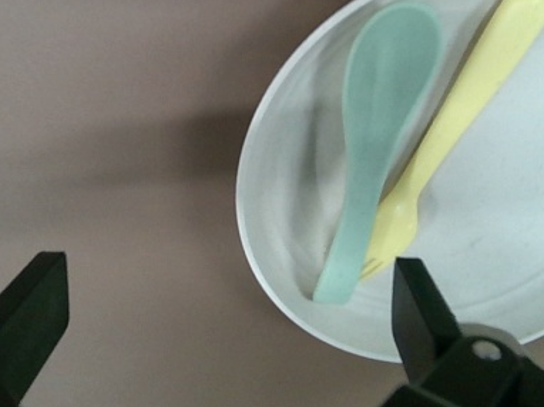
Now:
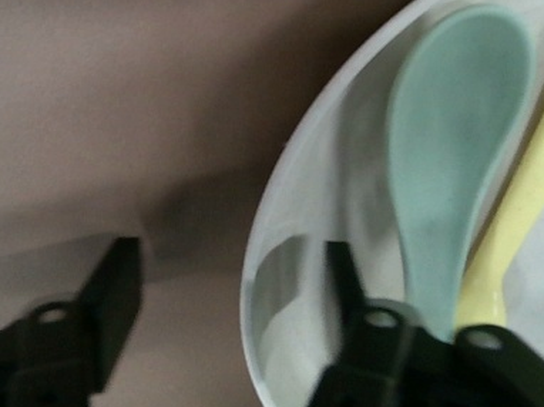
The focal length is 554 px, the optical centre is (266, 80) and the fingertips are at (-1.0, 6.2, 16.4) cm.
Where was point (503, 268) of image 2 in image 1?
[418, 189]
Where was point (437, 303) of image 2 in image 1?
[365, 201]
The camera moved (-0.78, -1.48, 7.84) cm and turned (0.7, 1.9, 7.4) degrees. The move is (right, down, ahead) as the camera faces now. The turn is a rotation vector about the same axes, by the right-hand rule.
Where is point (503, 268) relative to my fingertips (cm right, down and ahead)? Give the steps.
Same point in image 1: (418, 189)
Lens distortion: small
Without the rotation = (418, 189) rotated by (-0.7, -1.9, -7.4) degrees = (412, 176)
Disparity in y = 176 - 268 = -92 px
Pixels from centre = 176 - 80 = 96 px
Depth = (focal length * move down - pixels from centre * move ahead) / disparity = (554 * (-1.48) - 96 * 7.84) / (-92) = (-819.92 - 752.64) / (-92) = -1572.56 / (-92) = 17.1 cm
Right of the camera = (x - centre x) * depth / focal length = (503 - 266) * 17.1 / 554 = 7.3 cm
Down from the camera = (y - centre y) * depth / focal length = (268 - 80) * 17.1 / 554 = 5.8 cm
Offset = (right, down, depth) - fingertips = (7.3, 5.8, 17.1) - (-1.0, 6.2, 16.4) = (8.3, -0.4, 0.7) cm
Is that point where the fingertips would close? no
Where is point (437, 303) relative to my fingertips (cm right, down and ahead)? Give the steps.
Same point in image 1: (365, 201)
Lens distortion: small
Without the rotation = (365, 201) rotated by (-0.7, -1.9, -7.4) degrees = (362, 195)
Disparity in y = 195 - 303 = -108 px
Pixels from centre = 195 - 80 = 115 px
Depth = (focal length * move down - pixels from centre * move ahead) / disparity = (554 * (-1.48) - 115 * 7.84) / (-108) = (-819.92 - 901.6) / (-108) = -1721.52 / (-108) = 15.9 cm
Right of the camera = (x - centre x) * depth / focal length = (437 - 266) * 15.9 / 554 = 4.9 cm
Down from the camera = (y - centre y) * depth / focal length = (303 - 80) * 15.9 / 554 = 6.4 cm
Offset = (right, down, depth) - fingertips = (4.9, 6.4, 15.9) - (-1.0, 6.2, 16.4) = (5.9, 0.2, -0.5) cm
Is that point where the fingertips would close? no
